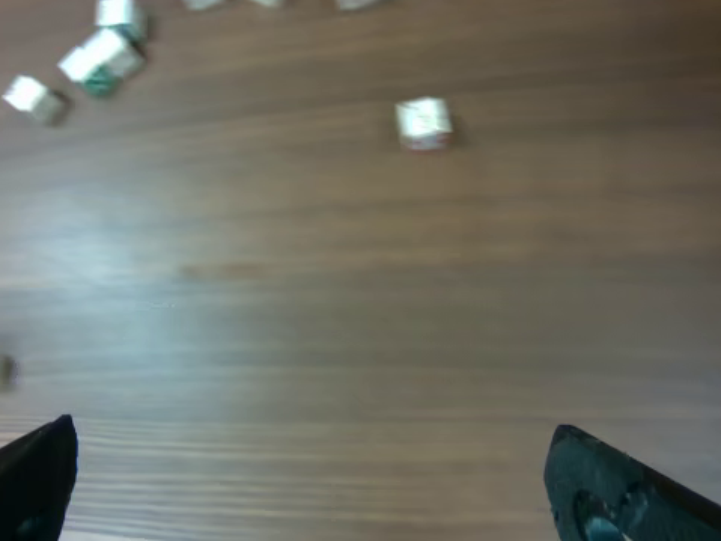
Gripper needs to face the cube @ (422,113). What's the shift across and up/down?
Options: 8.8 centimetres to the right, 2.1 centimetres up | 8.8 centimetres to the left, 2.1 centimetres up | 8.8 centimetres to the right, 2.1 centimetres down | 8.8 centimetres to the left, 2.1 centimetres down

8.8 centimetres to the right, 2.1 centimetres up

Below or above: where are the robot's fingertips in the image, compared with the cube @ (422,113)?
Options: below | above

below

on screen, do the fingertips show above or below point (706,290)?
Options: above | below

below

